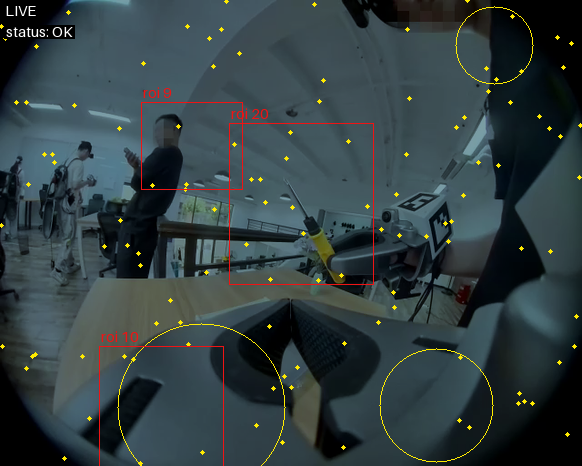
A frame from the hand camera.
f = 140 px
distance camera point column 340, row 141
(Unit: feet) Roughly 9.9 feet from the viewpoint.
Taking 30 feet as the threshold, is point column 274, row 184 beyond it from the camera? no
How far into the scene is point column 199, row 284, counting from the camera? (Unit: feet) Estimated at 1.8 feet.
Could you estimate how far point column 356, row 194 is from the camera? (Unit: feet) Point column 356, row 194 sits about 17.1 feet away.
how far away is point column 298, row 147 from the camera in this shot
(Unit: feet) Its depth is about 12.5 feet.
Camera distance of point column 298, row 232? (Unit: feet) About 20.2 feet.
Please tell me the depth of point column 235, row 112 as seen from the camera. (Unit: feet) It's 8.5 feet away.
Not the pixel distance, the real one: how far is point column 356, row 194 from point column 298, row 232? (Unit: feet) ~9.8 feet
